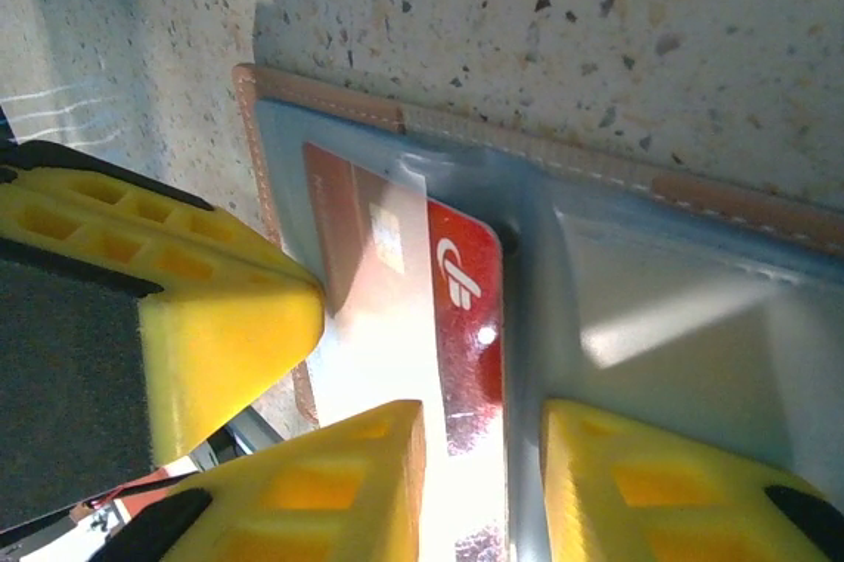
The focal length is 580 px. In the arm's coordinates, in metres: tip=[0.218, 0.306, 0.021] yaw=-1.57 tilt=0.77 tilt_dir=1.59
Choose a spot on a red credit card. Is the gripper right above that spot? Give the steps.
Red credit card: at (410, 266)
Where the gripper would land: (488, 423)
Offset right in the image ~ -0.018 m
Offset up in the image ~ 0.022 m
Image right, in the arm's axes = (cos(yaw), sin(yaw)) = (cos(-1.57), sin(-1.57)) = (0.001, -1.000)
Image up, in the arm's axes = (-sin(yaw), cos(yaw)) = (1.000, 0.001)
Move = offset right * image right + offset up * image up = -0.018 * (0.001, -1.000) + 0.022 * (1.000, 0.001) = (0.022, 0.018) m
Goal = tip + move = (0.218, 0.306) + (0.022, 0.018) = (0.240, 0.324) m
Distance to move = sqrt(0.022**2 + 0.018**2) = 0.028 m
Lined up (within 0.02 m)? 0.028 >= 0.02, so no
